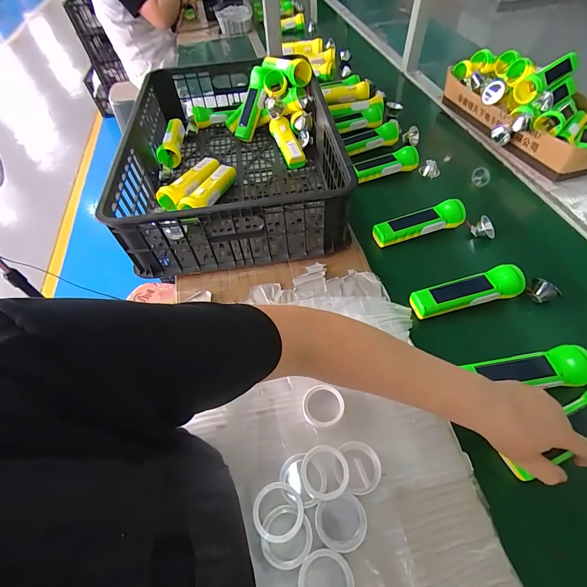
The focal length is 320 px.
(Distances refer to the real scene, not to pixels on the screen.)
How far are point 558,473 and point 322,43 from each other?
1091 millimetres

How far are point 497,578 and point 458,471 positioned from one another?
92mm

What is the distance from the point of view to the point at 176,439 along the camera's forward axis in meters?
0.224

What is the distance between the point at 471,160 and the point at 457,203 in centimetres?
32.2

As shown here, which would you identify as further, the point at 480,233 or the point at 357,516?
the point at 480,233

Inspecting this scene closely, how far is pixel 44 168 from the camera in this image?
187.9cm

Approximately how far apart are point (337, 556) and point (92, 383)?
306mm

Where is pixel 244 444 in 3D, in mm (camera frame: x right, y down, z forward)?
(-59, 184, 392)

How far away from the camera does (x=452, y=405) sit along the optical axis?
32.9cm

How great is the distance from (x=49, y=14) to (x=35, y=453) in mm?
1905

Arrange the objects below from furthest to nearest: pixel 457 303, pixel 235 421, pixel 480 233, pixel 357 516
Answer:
pixel 480 233 > pixel 457 303 > pixel 235 421 > pixel 357 516

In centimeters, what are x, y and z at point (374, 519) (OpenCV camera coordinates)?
(8.6, 24.0, 34.2)

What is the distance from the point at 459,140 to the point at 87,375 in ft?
3.067

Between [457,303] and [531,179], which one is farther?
[531,179]

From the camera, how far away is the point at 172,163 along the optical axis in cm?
67.3

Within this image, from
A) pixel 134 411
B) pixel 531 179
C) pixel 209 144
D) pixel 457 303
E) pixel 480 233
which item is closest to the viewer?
pixel 134 411

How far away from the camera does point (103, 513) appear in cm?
16.3

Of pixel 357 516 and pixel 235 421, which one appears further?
pixel 235 421

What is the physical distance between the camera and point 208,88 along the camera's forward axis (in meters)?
0.709

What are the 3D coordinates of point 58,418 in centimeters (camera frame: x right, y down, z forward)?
(-11.6, 6.1, 15.8)

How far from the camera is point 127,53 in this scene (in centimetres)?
91.7

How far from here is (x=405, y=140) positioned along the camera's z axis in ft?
2.388

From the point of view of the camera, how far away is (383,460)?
1.238 feet
